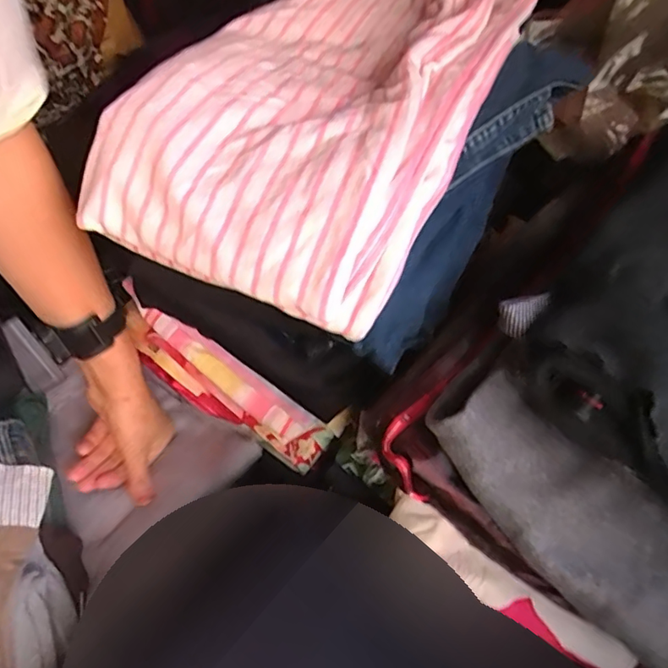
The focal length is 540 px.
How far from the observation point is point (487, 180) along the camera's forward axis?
0.455 metres

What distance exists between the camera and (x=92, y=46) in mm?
819

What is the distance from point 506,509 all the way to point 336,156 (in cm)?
25.1

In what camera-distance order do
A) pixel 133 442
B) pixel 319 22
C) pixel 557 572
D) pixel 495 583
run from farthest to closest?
pixel 133 442
pixel 319 22
pixel 495 583
pixel 557 572

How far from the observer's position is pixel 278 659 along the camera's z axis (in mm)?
451

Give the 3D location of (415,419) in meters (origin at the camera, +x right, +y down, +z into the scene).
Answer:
(0.057, 0.060, 0.379)

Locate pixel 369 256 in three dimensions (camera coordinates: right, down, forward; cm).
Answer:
(2.3, -5.0, 35.1)

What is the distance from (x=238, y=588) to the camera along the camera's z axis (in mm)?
482

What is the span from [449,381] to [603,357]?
4.18 inches

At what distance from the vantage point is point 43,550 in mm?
490

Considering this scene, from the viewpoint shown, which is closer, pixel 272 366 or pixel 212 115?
pixel 212 115

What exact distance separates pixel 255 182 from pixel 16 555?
37.6cm

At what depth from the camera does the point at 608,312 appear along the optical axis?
1.160 feet

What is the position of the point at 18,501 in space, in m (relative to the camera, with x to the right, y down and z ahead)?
(-0.283, 0.150, 0.487)

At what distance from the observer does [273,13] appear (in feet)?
1.534

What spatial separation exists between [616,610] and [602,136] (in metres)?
0.540

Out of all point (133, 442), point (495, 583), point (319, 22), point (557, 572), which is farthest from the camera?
point (133, 442)

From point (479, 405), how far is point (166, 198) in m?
0.246

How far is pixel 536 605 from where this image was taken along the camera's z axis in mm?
404

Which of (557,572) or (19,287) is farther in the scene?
(19,287)

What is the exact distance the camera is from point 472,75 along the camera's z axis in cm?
40.4

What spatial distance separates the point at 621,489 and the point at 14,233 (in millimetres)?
470

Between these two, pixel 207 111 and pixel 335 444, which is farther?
pixel 335 444
